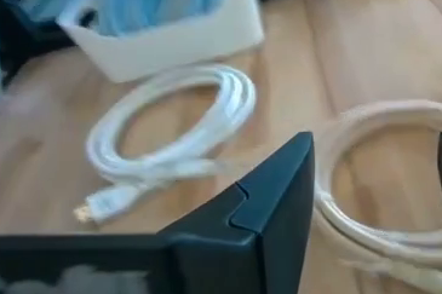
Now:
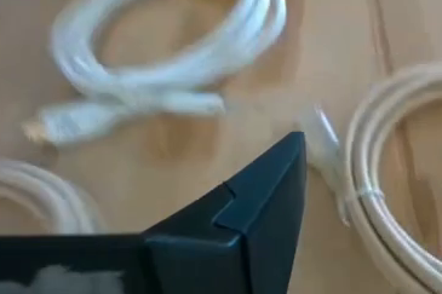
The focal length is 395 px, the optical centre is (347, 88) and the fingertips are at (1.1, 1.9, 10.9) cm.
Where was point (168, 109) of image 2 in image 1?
[179, 175]
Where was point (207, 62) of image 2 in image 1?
[203, 138]
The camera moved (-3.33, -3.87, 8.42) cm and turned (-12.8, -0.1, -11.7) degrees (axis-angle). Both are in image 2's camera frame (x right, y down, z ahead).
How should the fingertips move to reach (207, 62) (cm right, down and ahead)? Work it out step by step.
In image 1: (203, 138)
Lens distortion: small
Without the rotation = (203, 138) rotated by (12.8, 0.1, 11.7) degrees = (205, 20)
Disparity in y = 20 − 62 = -42 px
Pixels from centre = 20 − 88 = -68 px
Depth = (focal length × move down − pixels from centre × move ahead) ÷ disparity = (395 × (-3.87) − (-68) × 8.42) ÷ (-42) = (-1528.65 − (-572.56)) ÷ (-42) = -956.09 ÷ (-42) = 22.8 cm
Right of the camera = (x − centre x) × depth ÷ focal length = (207 − 347) × 22.8 ÷ 395 = -8.1 cm
Down from the camera = (y − centre y) × depth ÷ focal length = (62 − 88) × 22.8 ÷ 395 = -1.5 cm
From the fingertips = (right, down, depth) − fingertips = (-8.1, -1.5, 22.8) − (1.1, 1.9, 10.9) = (-9.2, -3.4, 11.9) cm
Would closing now pinch that exact spot? no
